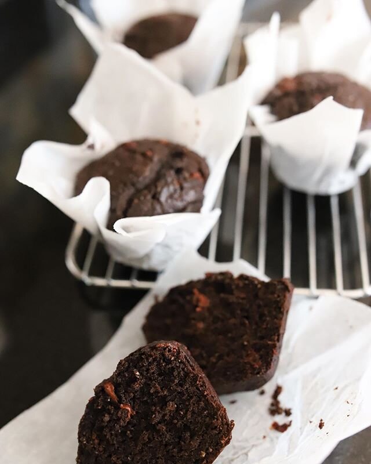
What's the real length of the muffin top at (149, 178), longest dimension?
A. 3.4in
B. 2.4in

B

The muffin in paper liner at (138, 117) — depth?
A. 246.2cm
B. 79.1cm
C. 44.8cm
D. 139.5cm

C

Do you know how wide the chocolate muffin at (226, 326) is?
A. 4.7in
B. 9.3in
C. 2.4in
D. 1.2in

C

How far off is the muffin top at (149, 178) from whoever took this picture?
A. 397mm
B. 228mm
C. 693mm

A

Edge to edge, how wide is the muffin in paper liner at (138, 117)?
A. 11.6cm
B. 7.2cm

A

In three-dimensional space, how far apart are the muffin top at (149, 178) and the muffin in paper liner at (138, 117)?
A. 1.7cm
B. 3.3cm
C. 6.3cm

C

